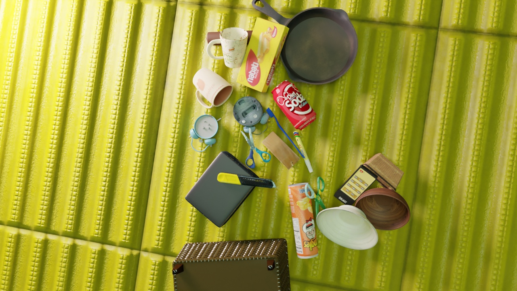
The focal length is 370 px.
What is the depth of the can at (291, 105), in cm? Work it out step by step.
Edges: (278, 84), (308, 125)
True span across the view: about 14.9 cm
Apparent span = sqrt((308 - 278)^2 + (125 - 84)^2) = 51 px
Depth = focal length * true span / apparent span = 370 * 14.9 / 51 = 108.1 cm
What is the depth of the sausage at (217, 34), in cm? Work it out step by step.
Edges: (206, 37), (250, 37)
True span across the view: about 13.6 cm
Apparent span = 250 - 206 = 44 px
Depth = focal length * true span / apparent span = 370 * 13.6 / 44 = 114.4 cm
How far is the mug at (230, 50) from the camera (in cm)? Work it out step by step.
Edges: (206, 47), (246, 47)
True span across the view: about 11.9 cm
Apparent span = 246 - 206 = 40 px
Depth = focal length * true span / apparent span = 370 * 11.9 / 40 = 110.1 cm
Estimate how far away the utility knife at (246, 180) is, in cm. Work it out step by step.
Edges: (216, 177), (275, 184)
True span across the view: about 16.9 cm
Apparent span = sqrt((275 - 216)^2 + (184 - 177)^2) = 59 px
Depth = focal length * true span / apparent span = 370 * 16.9 / 59 = 106.0 cm
